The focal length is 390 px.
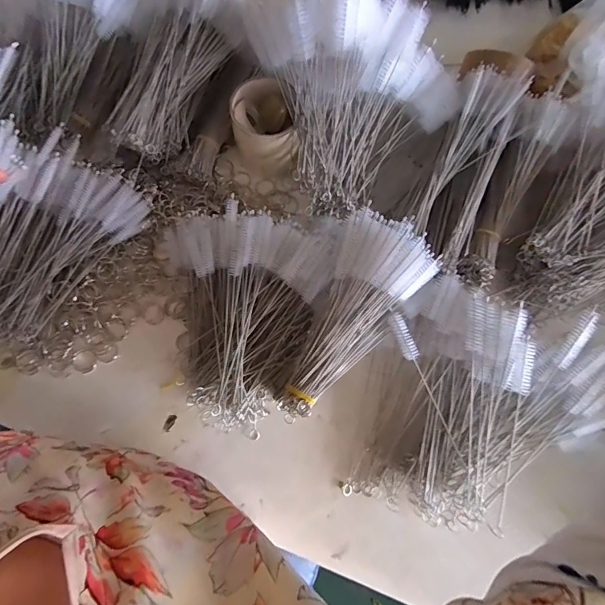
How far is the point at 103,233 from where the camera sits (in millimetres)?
435

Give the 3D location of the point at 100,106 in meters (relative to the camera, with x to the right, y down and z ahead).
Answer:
(-0.251, -0.244, 0.467)

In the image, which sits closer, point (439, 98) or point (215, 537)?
point (215, 537)

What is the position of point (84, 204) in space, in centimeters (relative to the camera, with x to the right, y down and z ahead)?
(-24.7, -11.1, 42.9)

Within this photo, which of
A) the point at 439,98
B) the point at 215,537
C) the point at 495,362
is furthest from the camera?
the point at 439,98

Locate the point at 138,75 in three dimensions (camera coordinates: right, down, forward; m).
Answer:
(-0.185, -0.255, 0.424)

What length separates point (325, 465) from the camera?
1.384 ft

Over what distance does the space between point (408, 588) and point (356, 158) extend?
441mm

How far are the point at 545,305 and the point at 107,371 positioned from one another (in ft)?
1.642

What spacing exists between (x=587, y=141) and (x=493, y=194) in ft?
0.323

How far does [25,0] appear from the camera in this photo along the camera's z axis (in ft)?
1.442

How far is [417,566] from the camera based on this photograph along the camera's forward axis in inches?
15.38

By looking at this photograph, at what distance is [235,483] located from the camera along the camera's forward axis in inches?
16.17

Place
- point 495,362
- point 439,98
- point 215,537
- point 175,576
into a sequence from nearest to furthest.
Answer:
point 175,576
point 215,537
point 495,362
point 439,98

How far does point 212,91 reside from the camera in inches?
18.27

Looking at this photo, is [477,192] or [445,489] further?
[477,192]

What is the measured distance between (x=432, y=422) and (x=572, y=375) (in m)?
0.138

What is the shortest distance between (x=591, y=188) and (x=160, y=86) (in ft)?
1.558

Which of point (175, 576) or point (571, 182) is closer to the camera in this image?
point (175, 576)

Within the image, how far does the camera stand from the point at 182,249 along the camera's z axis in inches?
16.86

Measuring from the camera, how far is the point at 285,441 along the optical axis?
42.6cm

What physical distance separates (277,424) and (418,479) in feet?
0.493

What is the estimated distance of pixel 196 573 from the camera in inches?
9.09
